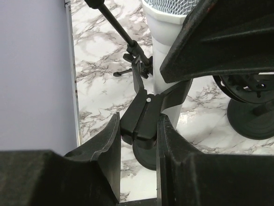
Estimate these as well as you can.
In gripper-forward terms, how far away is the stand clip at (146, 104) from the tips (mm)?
9 mm from the fingertips.
